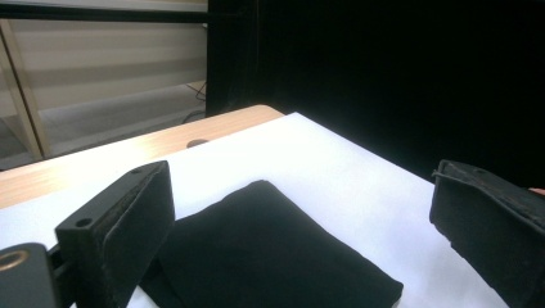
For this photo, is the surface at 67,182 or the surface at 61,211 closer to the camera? the surface at 61,211
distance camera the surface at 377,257 35 centimeters
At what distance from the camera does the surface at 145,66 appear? 146 centimeters
